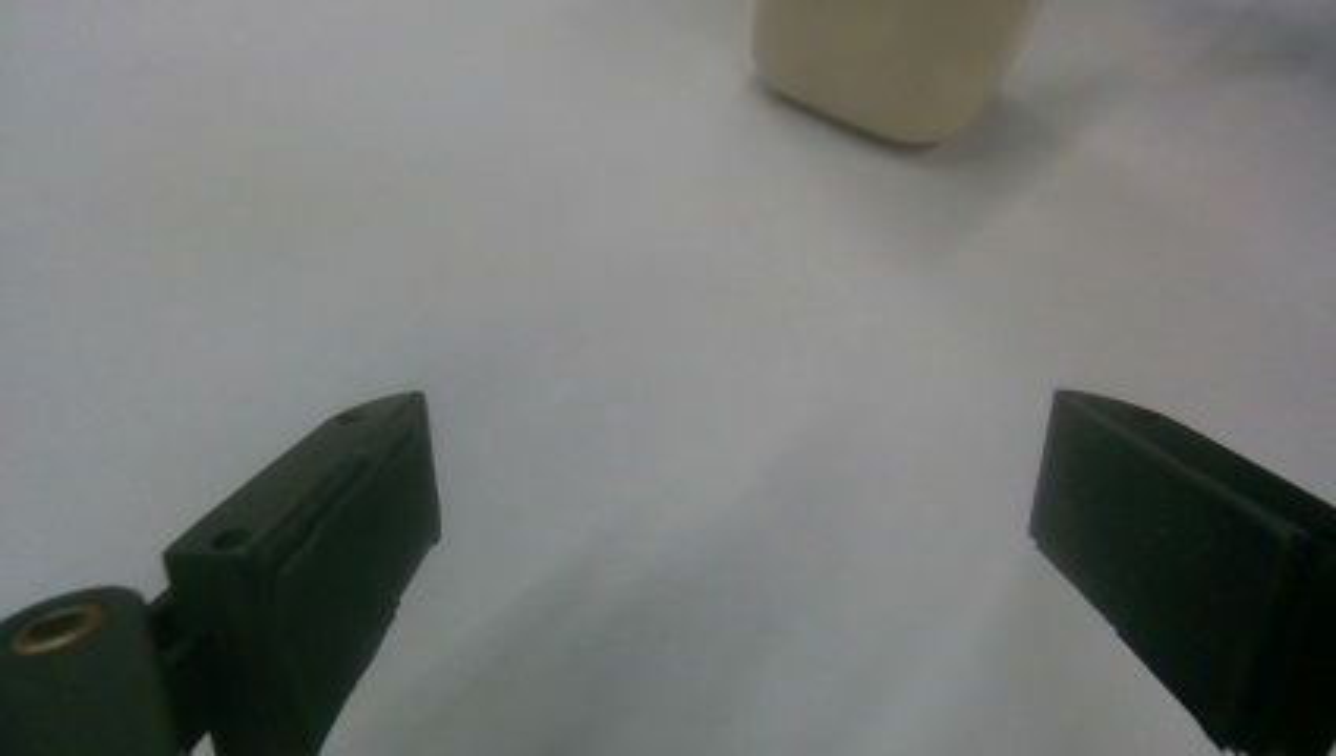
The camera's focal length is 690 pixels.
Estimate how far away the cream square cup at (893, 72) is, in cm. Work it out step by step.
Actual size ≈ 7.8 cm
Endpoints: (757, 72), (1006, 72)
Size in the image = 1006 − 757 = 249 px
Distance from the camera = focal length × actual size ÷ size in the image = 690 × 7.8 ÷ 249 = 21.6 cm
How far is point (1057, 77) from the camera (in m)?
0.27
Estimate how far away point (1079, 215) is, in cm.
21.8
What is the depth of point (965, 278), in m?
0.20
